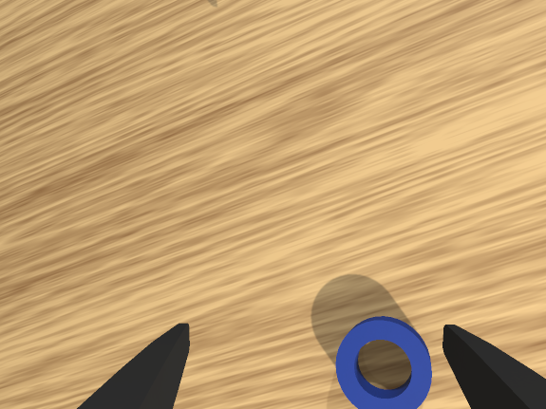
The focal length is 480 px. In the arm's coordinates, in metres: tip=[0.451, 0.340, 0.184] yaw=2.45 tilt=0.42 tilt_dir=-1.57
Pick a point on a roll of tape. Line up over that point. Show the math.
Roll of tape: pixel (371, 393)
Going straight down, the gripper lands at: (365, 296)
Offset right in the picture ≈ 0.004 m
Offset up in the picture ≈ -0.052 m
Picture right, in the arm's axes = (cos(yaw), sin(yaw)) = (cos(2.45), sin(2.45)) = (-0.770, 0.638)
Picture up, in the arm's axes = (-sin(yaw), cos(yaw)) = (-0.638, -0.770)
Move = offset right × picture right + offset up × picture up = 0.004 × (-0.770, 0.638) + (-0.052) × (-0.638, -0.770) = (0.030, 0.043) m
New position = tip + move = (0.451, 0.340) + (0.030, 0.043) = (0.481, 0.383) m
Length of the move = √(0.030² + 0.043²) = 0.052 m
Lined up to begin with (within 0.02 m)? 0.052 ≥ 0.02, so no
